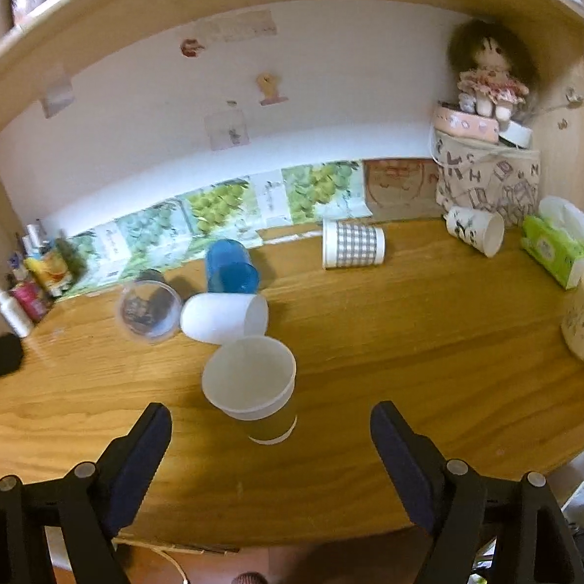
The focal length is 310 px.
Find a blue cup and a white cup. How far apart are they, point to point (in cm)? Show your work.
Blue cup: at (227, 262), depth ≈ 38.6 cm
White cup: at (213, 317), depth ≈ 32.7 cm
Offset in the image plane ≈ 7.3 cm
Depth offset = 38.6 - 32.7 = 5.9 cm
Straight-line distance = √(offset in the image plane² + depth offset²) = √(7.3² + 5.9²) = 9.4 cm
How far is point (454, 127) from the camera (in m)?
0.358
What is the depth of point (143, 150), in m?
0.468
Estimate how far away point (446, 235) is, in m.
0.443
